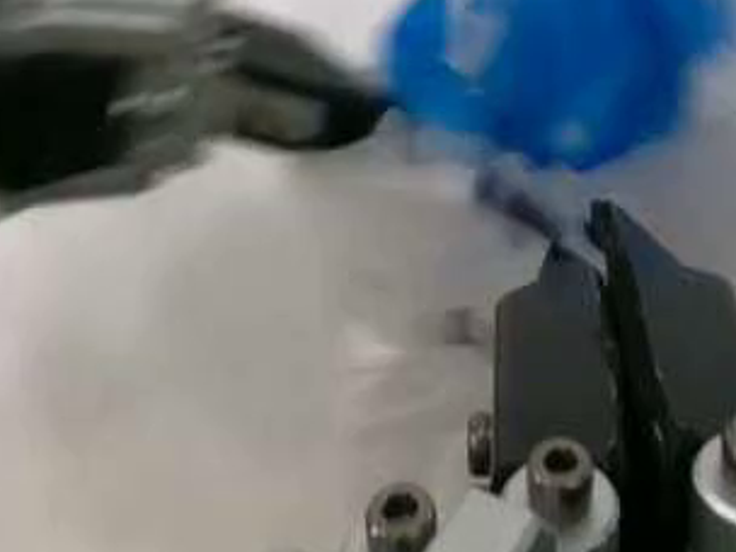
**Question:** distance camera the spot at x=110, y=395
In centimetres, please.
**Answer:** 67.8 centimetres.

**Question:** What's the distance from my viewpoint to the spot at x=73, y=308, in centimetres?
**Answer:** 67.1 centimetres.

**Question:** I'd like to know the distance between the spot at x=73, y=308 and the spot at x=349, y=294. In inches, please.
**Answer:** 10.7 inches.

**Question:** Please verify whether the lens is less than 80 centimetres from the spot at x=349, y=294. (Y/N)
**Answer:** Y.

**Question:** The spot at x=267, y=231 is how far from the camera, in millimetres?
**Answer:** 534 millimetres.

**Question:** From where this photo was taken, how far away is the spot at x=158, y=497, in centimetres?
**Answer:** 68.0 centimetres.

